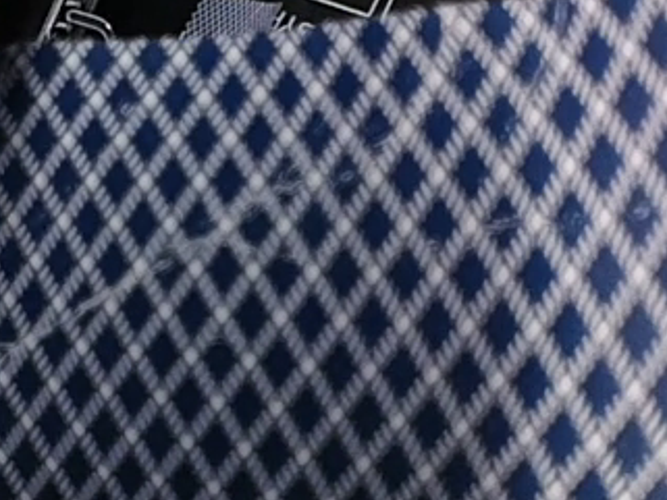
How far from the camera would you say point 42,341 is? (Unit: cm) The camera is 5.1 cm from point 42,341.
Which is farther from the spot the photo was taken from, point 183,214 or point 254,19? Point 254,19 is further.
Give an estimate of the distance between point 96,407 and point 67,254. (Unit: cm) Around 1.2 cm.
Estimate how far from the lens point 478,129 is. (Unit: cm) Around 4.4 cm.
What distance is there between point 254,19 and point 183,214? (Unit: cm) My estimate is 31.8 cm.
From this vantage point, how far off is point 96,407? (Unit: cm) 5.0 cm or so.
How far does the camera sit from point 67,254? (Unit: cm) Looks like 5.1 cm.
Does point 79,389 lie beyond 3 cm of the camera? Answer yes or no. Yes.
